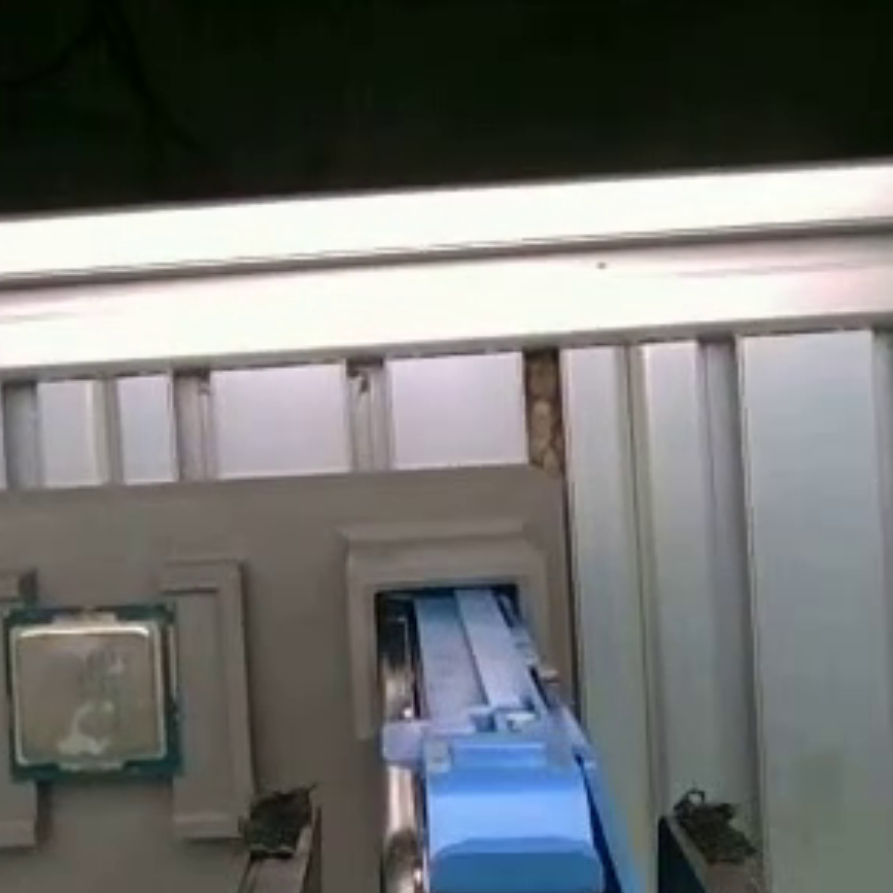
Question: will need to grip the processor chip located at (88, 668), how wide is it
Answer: Something like 1.3 inches.

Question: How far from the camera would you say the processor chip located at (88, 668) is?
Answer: Close to 10.1 inches.

